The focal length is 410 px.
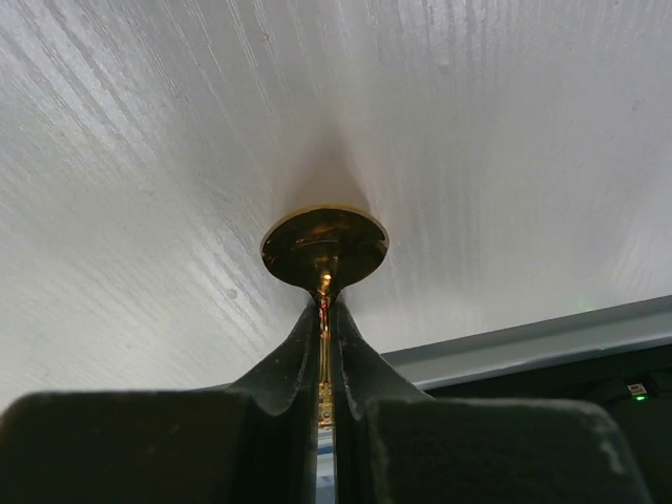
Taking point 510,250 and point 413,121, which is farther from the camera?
point 510,250

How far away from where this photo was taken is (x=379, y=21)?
0.259ft

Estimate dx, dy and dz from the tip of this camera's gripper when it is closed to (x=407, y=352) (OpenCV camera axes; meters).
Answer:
(0.034, 0.021, 0.026)

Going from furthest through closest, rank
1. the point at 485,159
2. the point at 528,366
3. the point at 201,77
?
the point at 528,366
the point at 485,159
the point at 201,77

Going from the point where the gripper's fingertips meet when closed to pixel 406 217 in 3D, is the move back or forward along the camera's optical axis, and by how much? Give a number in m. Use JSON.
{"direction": "back", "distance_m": 0.032}

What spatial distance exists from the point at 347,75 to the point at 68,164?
0.224 ft

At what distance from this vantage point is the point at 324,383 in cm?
9.3

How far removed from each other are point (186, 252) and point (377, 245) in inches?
2.20

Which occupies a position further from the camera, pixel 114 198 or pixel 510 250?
pixel 510 250

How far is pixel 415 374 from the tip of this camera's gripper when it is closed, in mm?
62

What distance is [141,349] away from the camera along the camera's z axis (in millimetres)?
157

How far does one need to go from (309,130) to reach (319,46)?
0.062 feet

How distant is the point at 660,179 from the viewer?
113 mm

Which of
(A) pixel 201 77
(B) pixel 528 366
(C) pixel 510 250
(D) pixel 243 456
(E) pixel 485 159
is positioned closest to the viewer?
(D) pixel 243 456

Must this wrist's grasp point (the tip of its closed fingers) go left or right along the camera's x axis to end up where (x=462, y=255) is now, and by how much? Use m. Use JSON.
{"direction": "right", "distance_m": 0.044}

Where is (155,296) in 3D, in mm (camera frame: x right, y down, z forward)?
(-59, 14, 135)

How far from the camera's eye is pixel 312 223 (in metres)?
0.112

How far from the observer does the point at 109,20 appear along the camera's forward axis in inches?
2.96

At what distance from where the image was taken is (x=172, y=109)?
0.290 feet

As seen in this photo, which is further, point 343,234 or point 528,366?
point 528,366

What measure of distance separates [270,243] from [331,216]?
19 mm

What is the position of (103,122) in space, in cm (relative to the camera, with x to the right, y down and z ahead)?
(-5.1, -2.9, 9.0)

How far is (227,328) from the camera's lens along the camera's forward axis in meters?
0.150

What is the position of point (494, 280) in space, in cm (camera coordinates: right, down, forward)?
(5.5, 0.9, 14.1)

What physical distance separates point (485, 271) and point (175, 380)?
0.135 m

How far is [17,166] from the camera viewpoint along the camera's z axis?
96 mm

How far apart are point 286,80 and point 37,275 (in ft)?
0.322
